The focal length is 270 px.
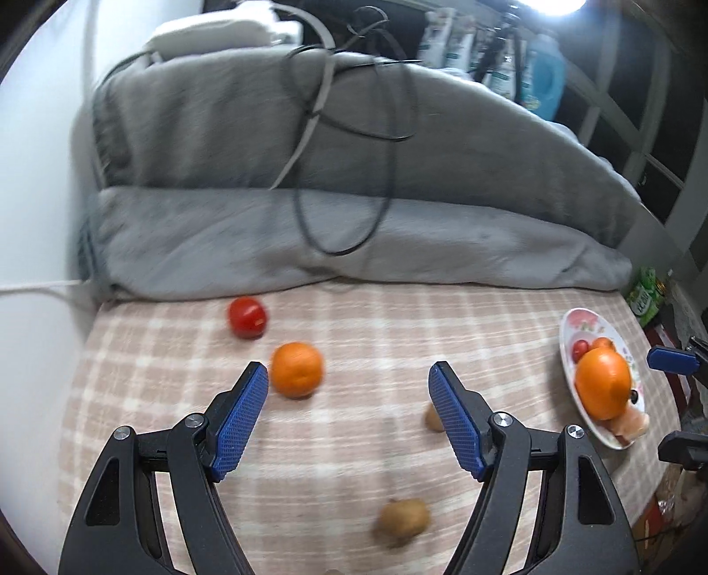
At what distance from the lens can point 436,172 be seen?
0.782ft

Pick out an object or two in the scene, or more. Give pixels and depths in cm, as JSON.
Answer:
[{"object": "plate", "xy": [571, 327], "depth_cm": 22.7}, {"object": "mandarin", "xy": [297, 369], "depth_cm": 16.1}]

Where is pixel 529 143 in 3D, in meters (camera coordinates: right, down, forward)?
(0.195, -0.162, 0.212)

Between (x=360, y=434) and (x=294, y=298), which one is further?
(x=294, y=298)

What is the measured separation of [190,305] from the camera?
0.210 m

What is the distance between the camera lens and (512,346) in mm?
232

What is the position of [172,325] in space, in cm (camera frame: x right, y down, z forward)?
(-14.7, 2.7, 19.3)

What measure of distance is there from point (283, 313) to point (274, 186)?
11.5cm

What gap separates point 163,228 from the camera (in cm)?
19.2

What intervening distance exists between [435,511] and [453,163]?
0.292m

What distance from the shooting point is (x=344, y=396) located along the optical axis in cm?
18.1

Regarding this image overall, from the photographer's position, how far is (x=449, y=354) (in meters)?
0.217

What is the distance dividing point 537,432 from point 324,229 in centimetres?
20.3

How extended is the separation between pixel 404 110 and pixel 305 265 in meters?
0.161

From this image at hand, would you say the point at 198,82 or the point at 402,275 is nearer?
the point at 198,82

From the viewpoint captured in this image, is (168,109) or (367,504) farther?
(168,109)

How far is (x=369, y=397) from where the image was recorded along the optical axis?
183mm

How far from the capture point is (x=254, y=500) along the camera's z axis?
12.1 cm
